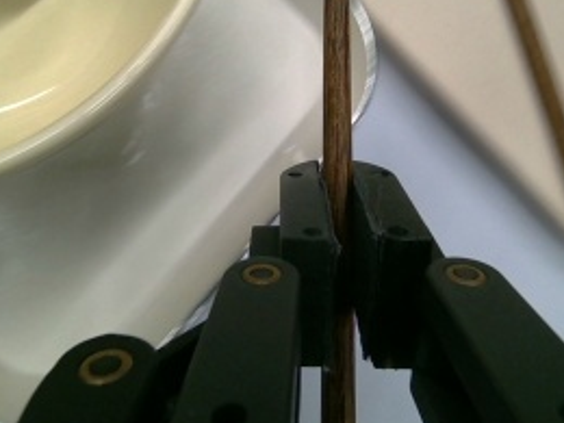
Which has the larger depth value, the spot at [504, 235] or the spot at [272, 198]?
spot at [504, 235]
does the spot at [152, 111] sit further than 10 cm away from the lens
yes
Guess how far the spot at [424, 83] is from the lens. Use centimeters.
15.7
distance from camera to the spot at [239, 126] (centimeters)?
14.3
